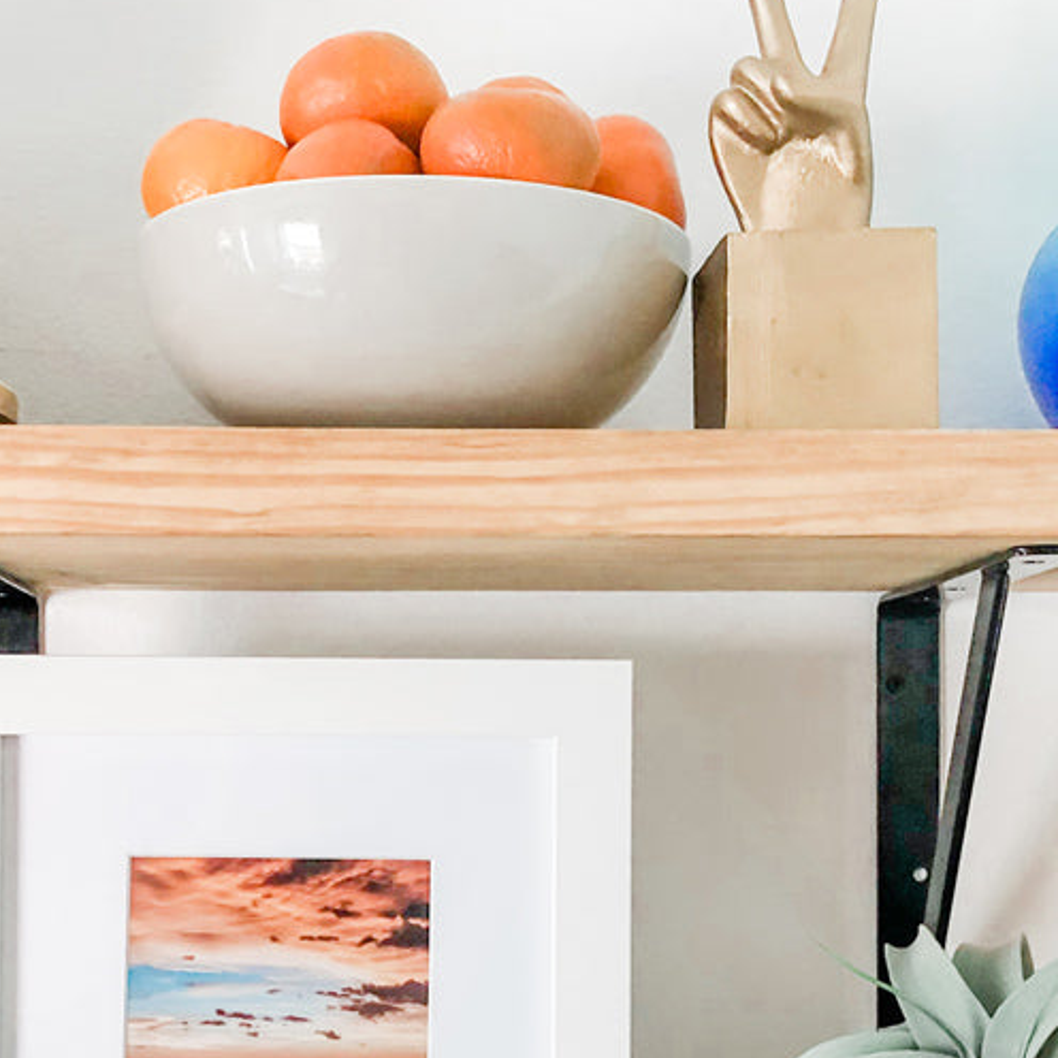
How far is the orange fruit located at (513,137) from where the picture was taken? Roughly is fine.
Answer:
about 102cm
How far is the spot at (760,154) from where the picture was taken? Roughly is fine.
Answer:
about 106cm
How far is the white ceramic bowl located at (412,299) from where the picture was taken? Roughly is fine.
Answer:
about 101cm
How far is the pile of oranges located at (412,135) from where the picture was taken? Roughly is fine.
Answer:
about 106cm
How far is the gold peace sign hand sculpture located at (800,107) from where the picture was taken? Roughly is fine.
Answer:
about 105cm
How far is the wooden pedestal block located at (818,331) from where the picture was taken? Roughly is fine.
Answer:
about 102cm
